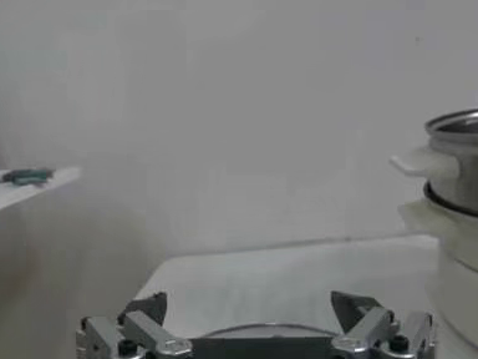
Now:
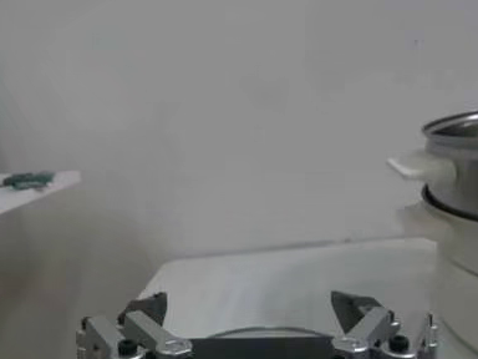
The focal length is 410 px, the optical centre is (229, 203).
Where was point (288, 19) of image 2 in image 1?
[289, 16]
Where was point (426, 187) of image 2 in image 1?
[428, 184]
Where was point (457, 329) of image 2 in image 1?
[459, 326]
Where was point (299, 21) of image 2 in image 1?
[300, 18]
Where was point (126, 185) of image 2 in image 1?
[126, 182]
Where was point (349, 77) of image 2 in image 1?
[350, 75]
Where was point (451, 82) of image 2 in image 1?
[452, 80]
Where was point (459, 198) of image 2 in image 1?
[462, 195]
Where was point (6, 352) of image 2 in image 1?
[5, 349]
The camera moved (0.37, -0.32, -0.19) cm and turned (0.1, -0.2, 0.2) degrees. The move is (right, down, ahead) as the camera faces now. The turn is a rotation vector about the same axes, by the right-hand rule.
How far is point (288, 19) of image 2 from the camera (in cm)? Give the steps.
Same point in image 1: (289, 16)
Lens distortion: small
Without the rotation = (289, 16) rotated by (-0.1, 0.2, -0.2) degrees = (290, 17)
Shift in x = 290 - 288 = 2 px, too small to triangulate
Depth by eye: about 67.1 cm
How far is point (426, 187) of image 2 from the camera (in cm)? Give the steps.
Same point in image 1: (428, 184)
Lens distortion: small
Without the rotation = (428, 184) rotated by (-0.1, 0.2, -0.2) degrees = (430, 184)
Shift in x = 430 - 426 = 4 px, too small to triangulate
Depth by eye: about 45.2 cm
